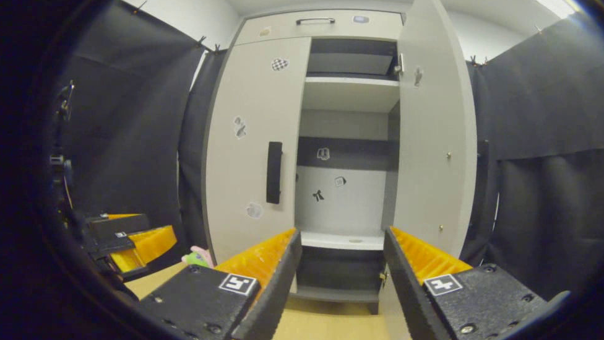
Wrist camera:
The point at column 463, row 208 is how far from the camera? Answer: Around 146 millimeters
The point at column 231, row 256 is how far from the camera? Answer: Around 498 millimeters
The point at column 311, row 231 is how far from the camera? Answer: Around 622 millimeters
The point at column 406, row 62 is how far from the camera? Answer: Around 334 millimeters
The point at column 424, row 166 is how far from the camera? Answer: Around 262 millimeters
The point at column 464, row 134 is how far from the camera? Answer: Around 146 millimeters
